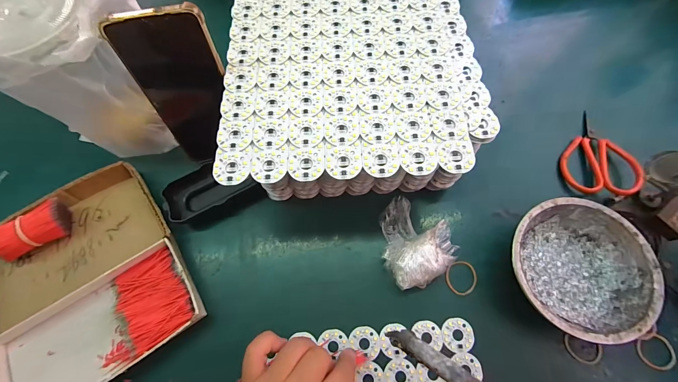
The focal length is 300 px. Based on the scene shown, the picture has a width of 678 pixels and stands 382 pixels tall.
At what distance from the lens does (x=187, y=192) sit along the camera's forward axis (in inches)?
14.22

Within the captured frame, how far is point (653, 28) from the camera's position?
484 mm

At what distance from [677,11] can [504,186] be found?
35.4 centimetres

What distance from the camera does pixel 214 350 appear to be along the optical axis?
30.2 centimetres

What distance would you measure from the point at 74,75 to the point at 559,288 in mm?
500

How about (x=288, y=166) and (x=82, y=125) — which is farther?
(x=82, y=125)

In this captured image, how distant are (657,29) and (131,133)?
30.68 inches

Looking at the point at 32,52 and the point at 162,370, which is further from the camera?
the point at 162,370

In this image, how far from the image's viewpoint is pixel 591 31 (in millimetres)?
486

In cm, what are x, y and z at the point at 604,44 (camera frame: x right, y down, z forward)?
(44.1, -24.4, 50.1)

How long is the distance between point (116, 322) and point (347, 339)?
0.774 feet

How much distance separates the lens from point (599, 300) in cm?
30.0

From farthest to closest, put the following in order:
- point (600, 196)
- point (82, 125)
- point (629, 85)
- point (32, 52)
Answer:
1. point (629, 85)
2. point (600, 196)
3. point (82, 125)
4. point (32, 52)

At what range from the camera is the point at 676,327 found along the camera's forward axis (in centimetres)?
29.3

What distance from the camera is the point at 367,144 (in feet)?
0.836

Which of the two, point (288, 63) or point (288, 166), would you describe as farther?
point (288, 63)

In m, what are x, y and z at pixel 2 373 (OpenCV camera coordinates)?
(-0.322, 0.174, 0.288)

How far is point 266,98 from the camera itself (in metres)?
0.274

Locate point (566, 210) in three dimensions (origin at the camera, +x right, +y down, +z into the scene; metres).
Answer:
(0.236, 0.020, 0.312)

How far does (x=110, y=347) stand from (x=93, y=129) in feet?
0.727

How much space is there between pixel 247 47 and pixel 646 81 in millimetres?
620

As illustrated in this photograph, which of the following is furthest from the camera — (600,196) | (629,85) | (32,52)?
(629,85)

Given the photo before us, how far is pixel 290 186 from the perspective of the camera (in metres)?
0.331
